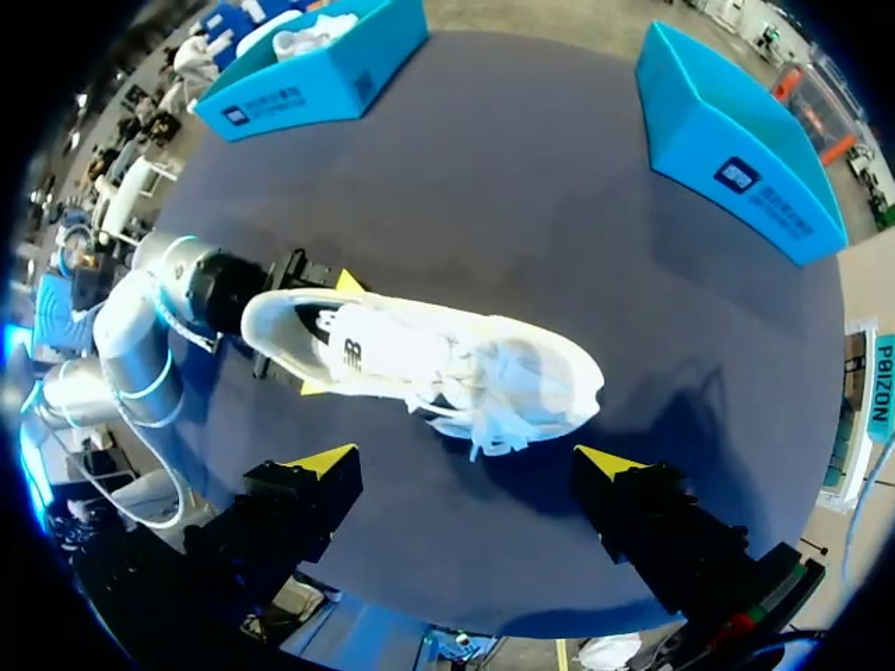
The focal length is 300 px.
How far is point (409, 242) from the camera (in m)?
0.29
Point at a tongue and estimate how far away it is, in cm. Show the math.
Position in the image: (371, 343)
Edge pixels: (328, 340), (450, 347)
Span in pixels = √((450 - 328)² + (347 - 340)²) = 122 px
Physical span ≈ 7.9 cm
Depth = focal length × physical span / span in pixels = 300 × 7.9 / 122 = 19.4 cm
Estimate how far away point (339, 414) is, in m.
0.28
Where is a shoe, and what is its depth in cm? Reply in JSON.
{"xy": [501, 383], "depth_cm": 19.2}
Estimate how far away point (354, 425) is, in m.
0.28
